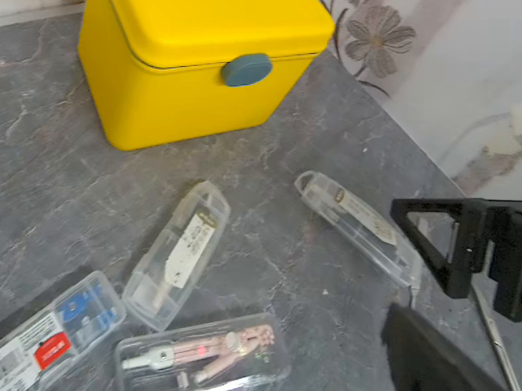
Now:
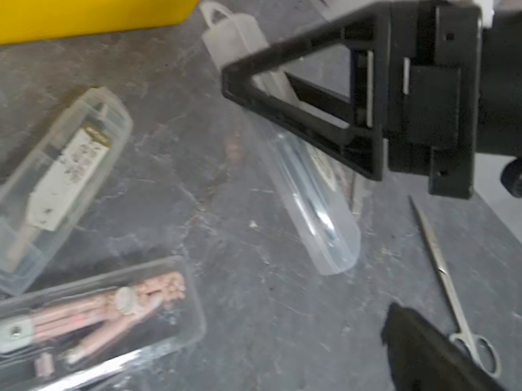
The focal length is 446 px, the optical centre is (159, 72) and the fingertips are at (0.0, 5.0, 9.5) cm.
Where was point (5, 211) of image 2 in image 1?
[150, 272]
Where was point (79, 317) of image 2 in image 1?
[202, 350]
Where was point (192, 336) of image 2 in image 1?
[280, 374]
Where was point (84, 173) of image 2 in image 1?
[199, 247]
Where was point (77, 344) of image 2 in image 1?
[202, 369]
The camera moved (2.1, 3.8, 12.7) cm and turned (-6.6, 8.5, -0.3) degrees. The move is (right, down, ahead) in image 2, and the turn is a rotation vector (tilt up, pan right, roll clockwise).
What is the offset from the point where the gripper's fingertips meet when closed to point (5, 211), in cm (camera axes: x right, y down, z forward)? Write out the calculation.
Same point in image 1: (150, 272)
Lens distortion: small
Corrected for the turn = (150, 272) rotated by (6.6, -8.5, 0.3) degrees = (84, 215)
Shift in x = 84 - 5 = 79 px
Pixels from centre = 84 - 159 = -75 px
Depth = (focal length × move right - pixels from centre × move ahead) / shift = (446 × 2.1 - (-75) × 12.7) / 79 = (936.6 - (-952.5)) / 79 = 1889.1 / 79 = 23.9 cm
Right of the camera ≈ -8.3 cm
Down from the camera ≈ 7.0 cm
Offset = (right, down, depth) - fingertips = (-8.3, 7.0, 23.9) - (0.0, 5.0, 9.5) = (-8.3, 2.0, 14.4) cm
If I closed now, would that point be between the fingertips? no
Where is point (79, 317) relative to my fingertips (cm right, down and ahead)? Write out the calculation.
Same point in image 1: (202, 350)
Lens distortion: small
Corrected for the turn = (202, 350) rotated by (6.6, -8.5, 0.3) degrees = (134, 282)
Shift in x = 134 - 79 = 55 px
Pixels from centre = 134 - 159 = -25 px
Depth = (focal length × move right - pixels from centre × move ahead) / shift = (446 × 2.1 - (-25) × 12.7) / 55 = (936.6 - (-317.5)) / 55 = 1254.1 / 55 = 22.8 cm
Right of the camera ≈ -4.2 cm
Down from the camera ≈ 11.7 cm
Offset = (right, down, depth) - fingertips = (-4.2, 11.7, 22.8) - (0.0, 5.0, 9.5) = (-4.2, 6.7, 13.3) cm
If I closed now, would that point be between the fingertips? no
